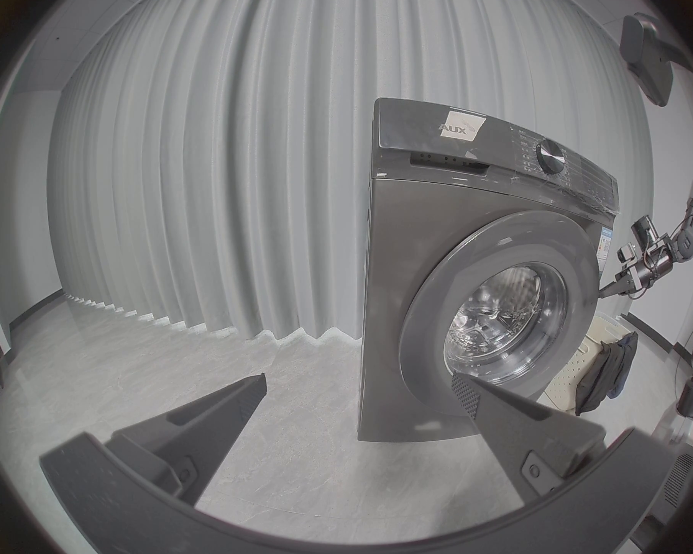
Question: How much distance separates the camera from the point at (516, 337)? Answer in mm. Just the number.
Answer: 399

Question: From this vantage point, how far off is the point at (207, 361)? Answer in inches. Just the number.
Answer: 32.0

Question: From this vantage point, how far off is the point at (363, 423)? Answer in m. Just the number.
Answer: 0.465

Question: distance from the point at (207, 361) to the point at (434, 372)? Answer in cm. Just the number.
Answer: 98.9

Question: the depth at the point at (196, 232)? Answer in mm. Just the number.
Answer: 825

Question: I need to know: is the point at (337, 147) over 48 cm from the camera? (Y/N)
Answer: Y

